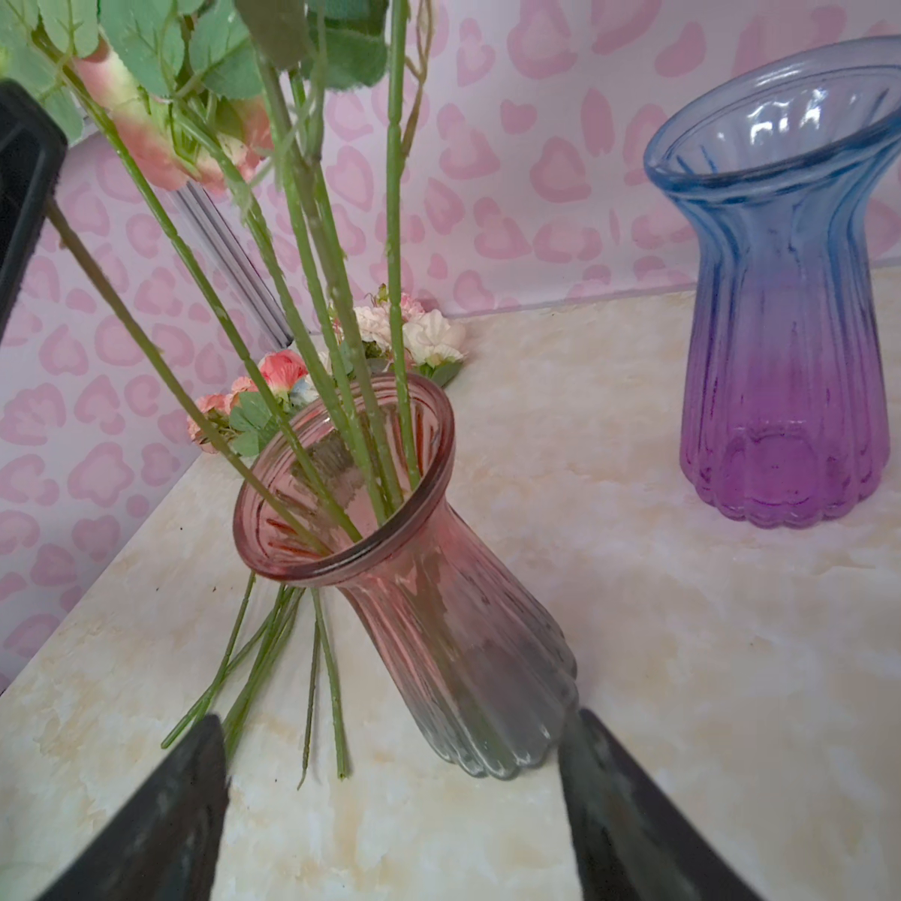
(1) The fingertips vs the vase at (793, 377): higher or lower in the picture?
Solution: lower
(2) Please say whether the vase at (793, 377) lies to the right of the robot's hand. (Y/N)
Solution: Y
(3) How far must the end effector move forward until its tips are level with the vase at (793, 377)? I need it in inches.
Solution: approximately 7 inches
